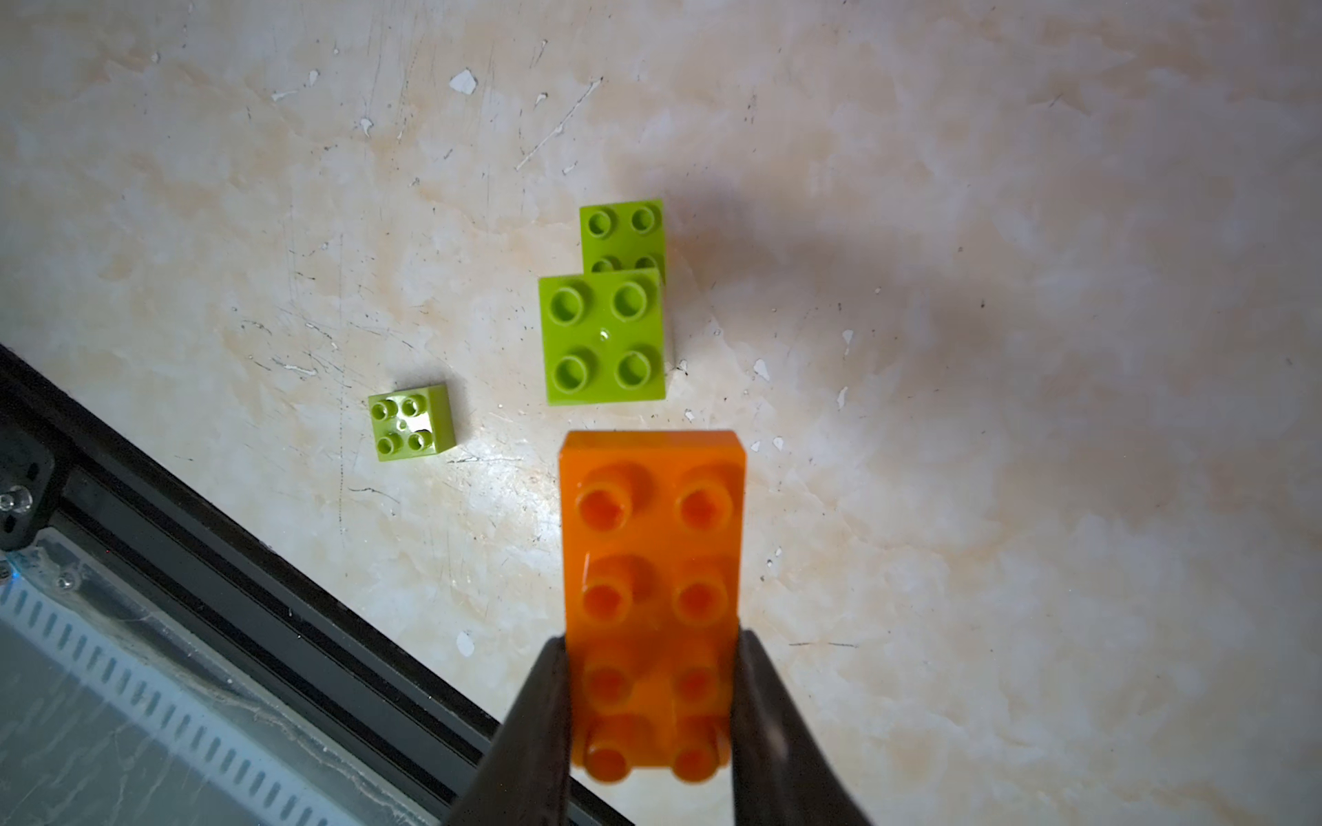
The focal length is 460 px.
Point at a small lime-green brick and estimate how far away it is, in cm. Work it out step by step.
Pixel: (622, 230)
Edges: (582, 245), (664, 241)
Apparent size = √((664 - 582)² + (245 - 241)²) = 82 px
True size ≈ 3.1 cm
Depth = focal length × true size / apparent size = 460 × 3.1 / 82 = 17.4 cm
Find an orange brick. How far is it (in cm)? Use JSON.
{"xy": [649, 489], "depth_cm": 7.7}
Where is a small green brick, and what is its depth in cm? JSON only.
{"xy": [410, 414], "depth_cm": 22.6}
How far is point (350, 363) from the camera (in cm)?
25.0
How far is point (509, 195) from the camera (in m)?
0.234
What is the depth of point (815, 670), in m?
0.241
